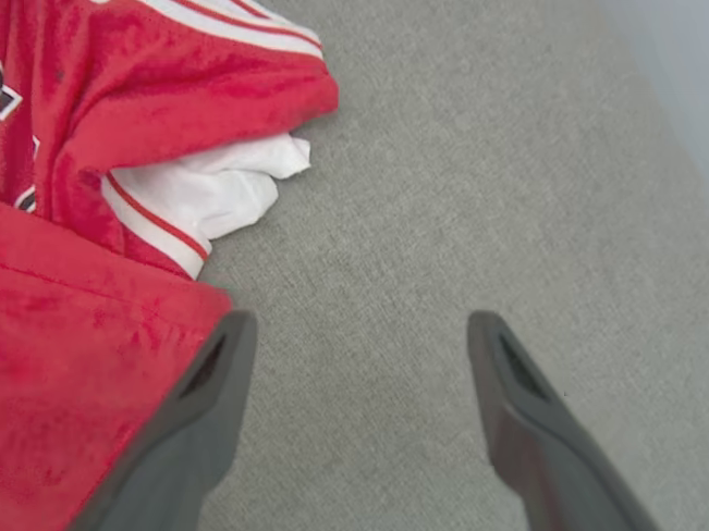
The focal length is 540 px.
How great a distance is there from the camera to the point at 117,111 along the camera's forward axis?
0.212 metres

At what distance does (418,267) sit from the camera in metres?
0.266

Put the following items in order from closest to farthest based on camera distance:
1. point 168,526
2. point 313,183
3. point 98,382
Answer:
point 168,526 → point 98,382 → point 313,183

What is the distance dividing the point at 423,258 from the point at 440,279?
0.046 ft

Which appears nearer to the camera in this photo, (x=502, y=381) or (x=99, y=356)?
(x=502, y=381)

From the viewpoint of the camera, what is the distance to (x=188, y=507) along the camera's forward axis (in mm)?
74

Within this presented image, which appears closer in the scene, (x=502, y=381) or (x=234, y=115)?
(x=502, y=381)

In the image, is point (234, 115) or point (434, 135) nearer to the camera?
point (234, 115)

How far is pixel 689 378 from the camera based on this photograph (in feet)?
1.066

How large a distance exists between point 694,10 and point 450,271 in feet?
1.148

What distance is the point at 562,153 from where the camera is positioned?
307 millimetres

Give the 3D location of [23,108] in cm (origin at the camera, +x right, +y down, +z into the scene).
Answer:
(-13.3, -6.3, 21.4)

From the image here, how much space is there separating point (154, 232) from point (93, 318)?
43 millimetres

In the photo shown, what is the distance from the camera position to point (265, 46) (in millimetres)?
233

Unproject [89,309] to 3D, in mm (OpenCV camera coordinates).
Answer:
(-102, 17, 203)

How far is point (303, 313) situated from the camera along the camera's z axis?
0.809ft

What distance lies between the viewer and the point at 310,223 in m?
0.251

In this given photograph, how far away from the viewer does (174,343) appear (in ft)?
0.695

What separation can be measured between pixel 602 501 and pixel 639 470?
28.9 centimetres

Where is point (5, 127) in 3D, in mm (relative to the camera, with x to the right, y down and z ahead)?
(-138, -55, 211)

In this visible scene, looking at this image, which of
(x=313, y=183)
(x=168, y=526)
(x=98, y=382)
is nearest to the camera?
(x=168, y=526)

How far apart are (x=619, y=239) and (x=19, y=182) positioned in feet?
1.015
